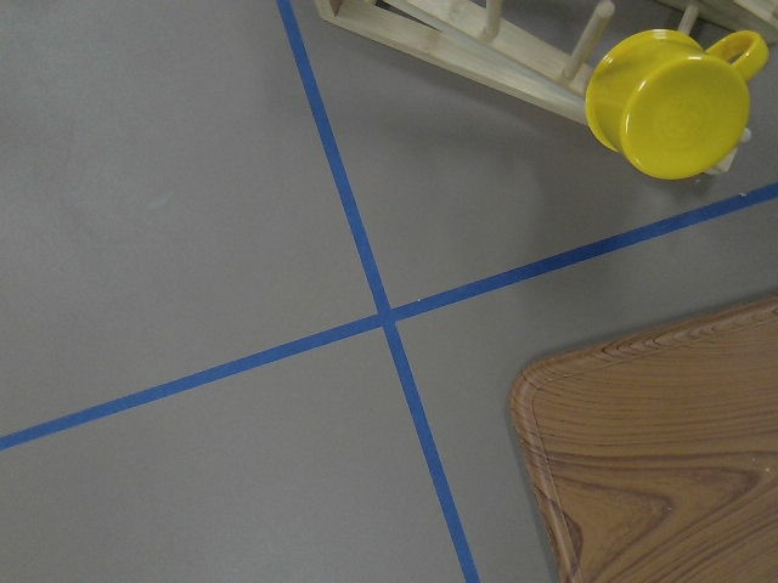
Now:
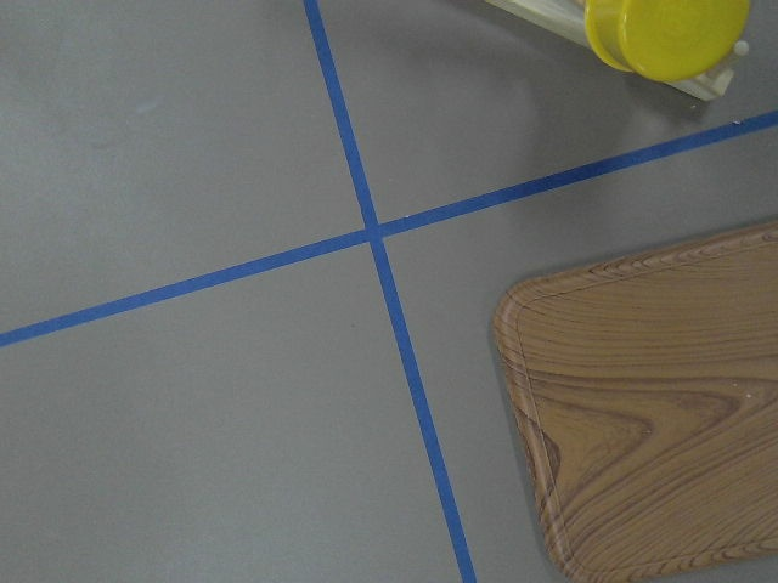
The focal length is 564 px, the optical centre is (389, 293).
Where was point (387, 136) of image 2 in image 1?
[394, 222]
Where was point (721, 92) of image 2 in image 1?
[725, 169]
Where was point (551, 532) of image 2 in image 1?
out of view
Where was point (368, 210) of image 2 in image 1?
[380, 295]
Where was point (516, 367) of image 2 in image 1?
[534, 448]
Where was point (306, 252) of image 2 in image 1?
[321, 338]
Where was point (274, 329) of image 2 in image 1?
[292, 416]
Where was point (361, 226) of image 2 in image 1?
[373, 311]
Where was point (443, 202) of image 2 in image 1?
[453, 284]
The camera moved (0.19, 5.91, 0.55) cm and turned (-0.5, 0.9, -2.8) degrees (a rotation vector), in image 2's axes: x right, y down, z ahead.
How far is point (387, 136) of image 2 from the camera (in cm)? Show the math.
Match in image 1: (394, 222)
Lens distortion: small
Corrected for the turn = (394, 222) rotated by (0.5, -0.9, 2.8) degrees = (389, 217)
Parallax in y = 217 - 136 = 81 px
Pixels from centre = 217 - 293 = -76 px
Depth = (focal length * move down - pixels from centre * move ahead) / parallax = (564 * 5.91 - (-76) * 0.55) / 81 = (3333.24 - (-41.8)) / 81 = 3375.04 / 81 = 41.7 cm
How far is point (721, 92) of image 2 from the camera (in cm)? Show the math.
Match in image 1: (725, 169)
Lens distortion: small
Corrected for the turn = (725, 169) rotated by (0.5, -0.9, 2.8) degrees = (719, 181)
Parallax in y = 181 - 92 = 89 px
Pixels from centre = 181 - 293 = -112 px
Depth = (focal length * move down - pixels from centre * move ahead) / parallax = (564 * 5.91 - (-112) * 0.55) / 89 = (3333.24 - (-61.6)) / 89 = 3394.84 / 89 = 38.1 cm
